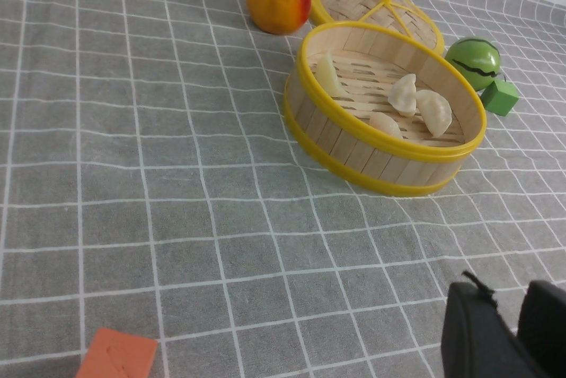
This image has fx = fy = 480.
- the whitish dumpling at x=432, y=104 breadth: 31 millimeters
- depth to the whitish dumpling at x=432, y=104: 531 millimeters
- the whitish dumpling at x=432, y=104 tip-to-tip length: 53 millimeters
